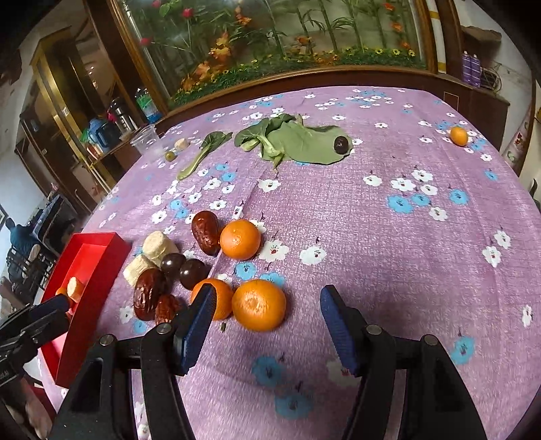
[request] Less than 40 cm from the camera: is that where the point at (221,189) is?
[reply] yes
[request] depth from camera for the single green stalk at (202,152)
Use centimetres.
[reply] 34.7 cm
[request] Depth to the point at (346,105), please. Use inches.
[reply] 13.8 in
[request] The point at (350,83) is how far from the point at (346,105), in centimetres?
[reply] 80.6 cm
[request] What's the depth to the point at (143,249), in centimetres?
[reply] 18.9 cm
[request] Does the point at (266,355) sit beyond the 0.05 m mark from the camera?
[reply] yes
